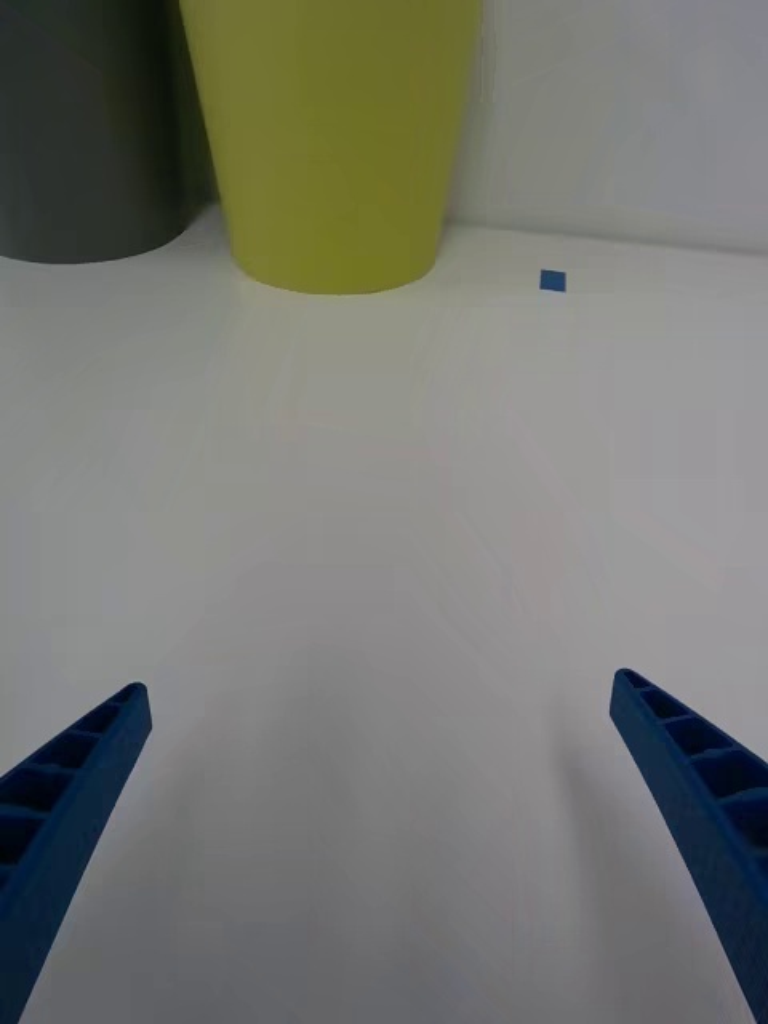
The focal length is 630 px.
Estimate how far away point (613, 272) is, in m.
0.493
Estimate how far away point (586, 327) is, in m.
0.419
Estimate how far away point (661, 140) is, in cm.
49.2
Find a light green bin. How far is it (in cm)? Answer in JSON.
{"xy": [330, 136], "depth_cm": 36.6}
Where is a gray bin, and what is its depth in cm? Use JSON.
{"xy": [85, 130], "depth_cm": 40.2}
